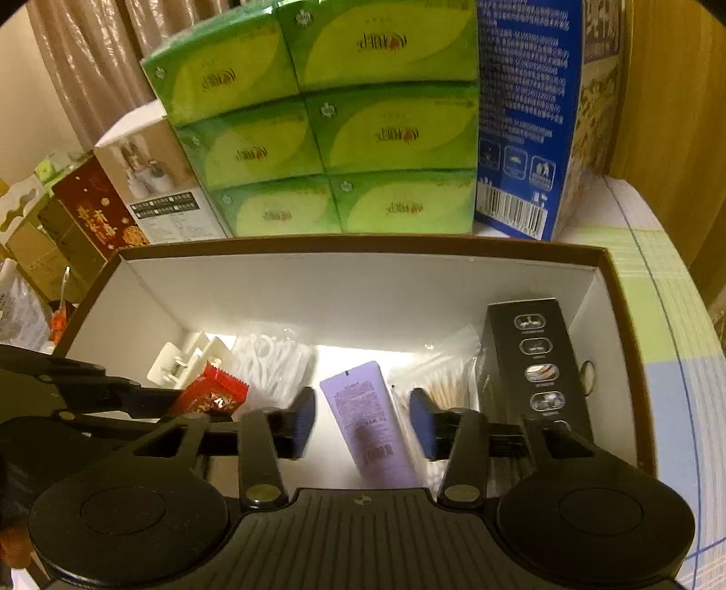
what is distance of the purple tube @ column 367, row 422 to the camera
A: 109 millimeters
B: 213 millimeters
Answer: B
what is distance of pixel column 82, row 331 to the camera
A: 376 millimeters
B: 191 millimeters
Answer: B
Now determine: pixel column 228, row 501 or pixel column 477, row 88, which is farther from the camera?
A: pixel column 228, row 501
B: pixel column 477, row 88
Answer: B
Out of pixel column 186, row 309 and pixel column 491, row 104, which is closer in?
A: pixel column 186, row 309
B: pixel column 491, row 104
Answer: B
